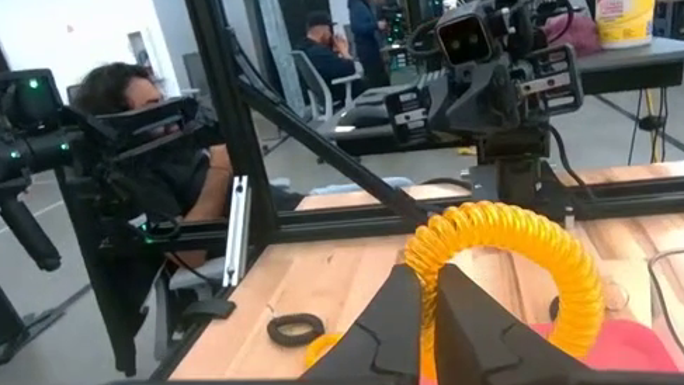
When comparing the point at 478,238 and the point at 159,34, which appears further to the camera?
the point at 159,34

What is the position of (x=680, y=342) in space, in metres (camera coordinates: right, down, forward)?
(0.274, 0.121, 0.340)

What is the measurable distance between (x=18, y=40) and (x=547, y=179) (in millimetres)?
4955

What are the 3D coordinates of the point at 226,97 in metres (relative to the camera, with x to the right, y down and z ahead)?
(-0.143, -0.119, 0.587)

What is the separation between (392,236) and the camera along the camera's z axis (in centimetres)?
61.8

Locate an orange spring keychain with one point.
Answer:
(511,264)

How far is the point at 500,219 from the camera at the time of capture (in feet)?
0.354

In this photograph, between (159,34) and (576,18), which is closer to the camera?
(576,18)

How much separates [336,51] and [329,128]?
2.680 meters

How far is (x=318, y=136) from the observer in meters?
0.612

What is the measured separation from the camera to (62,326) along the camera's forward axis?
2181 mm

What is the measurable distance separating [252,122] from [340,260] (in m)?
0.216

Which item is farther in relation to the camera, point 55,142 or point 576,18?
point 576,18

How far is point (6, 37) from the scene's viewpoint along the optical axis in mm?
4221

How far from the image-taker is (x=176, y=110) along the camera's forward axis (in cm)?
81.5

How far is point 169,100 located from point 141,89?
20.52 inches

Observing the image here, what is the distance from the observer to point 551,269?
0.108 meters

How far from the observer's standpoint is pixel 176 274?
1213 mm
